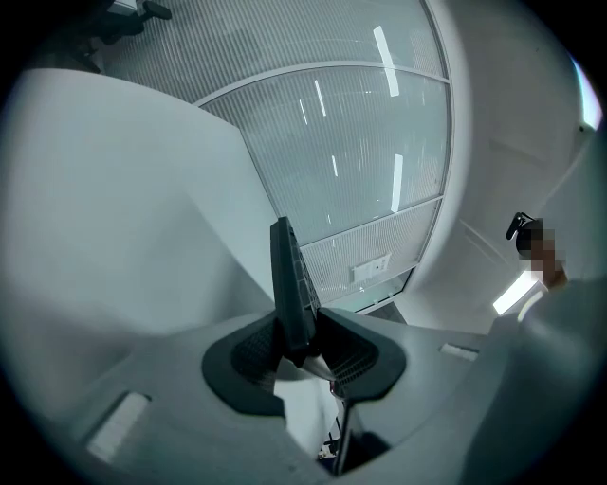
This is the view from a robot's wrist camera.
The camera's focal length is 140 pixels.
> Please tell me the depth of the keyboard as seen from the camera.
approximately 0.11 m
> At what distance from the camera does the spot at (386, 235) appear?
approximately 1.25 m
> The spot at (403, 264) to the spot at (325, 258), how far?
approximately 1.22 m
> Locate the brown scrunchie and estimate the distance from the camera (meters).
not in view
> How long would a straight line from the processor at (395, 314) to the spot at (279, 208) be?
processor not found
